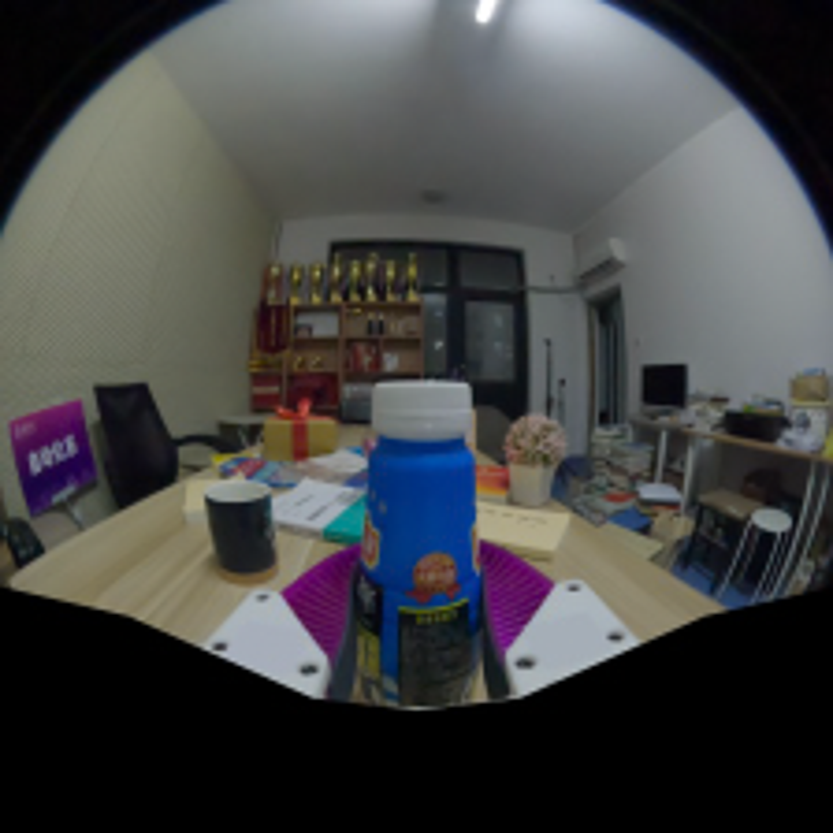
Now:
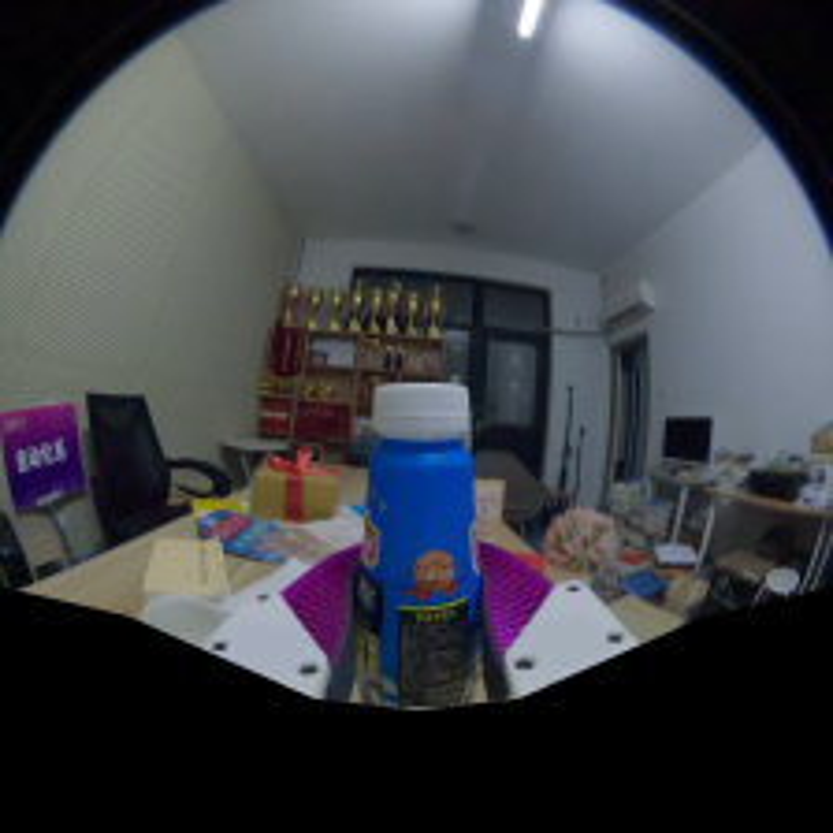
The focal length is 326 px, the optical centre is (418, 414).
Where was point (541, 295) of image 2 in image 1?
[514, 255]
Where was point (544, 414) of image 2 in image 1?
[525, 368]
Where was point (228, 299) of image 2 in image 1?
[214, 284]
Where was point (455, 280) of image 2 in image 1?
[429, 246]
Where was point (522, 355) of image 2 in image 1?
[503, 315]
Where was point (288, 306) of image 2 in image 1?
[270, 285]
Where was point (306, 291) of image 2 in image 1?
[287, 269]
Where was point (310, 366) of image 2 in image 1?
[296, 339]
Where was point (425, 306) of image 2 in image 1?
[403, 274]
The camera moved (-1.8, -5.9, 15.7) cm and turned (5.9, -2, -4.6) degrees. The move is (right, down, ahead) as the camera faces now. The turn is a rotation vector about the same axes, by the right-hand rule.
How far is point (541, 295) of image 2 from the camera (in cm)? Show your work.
Same point in image 1: (514, 255)
Lens distortion: too large to triangulate
Depth ~ 358.3 cm
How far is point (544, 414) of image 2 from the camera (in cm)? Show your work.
Same point in image 1: (525, 368)
Lens distortion: small
With the camera's turn undone = (525, 368) rotated by (-5.9, 2, 4.6) degrees = (539, 411)
Disparity in x = 539 - 544 = -5 px, too small to triangulate
Depth ~ 355.7 cm
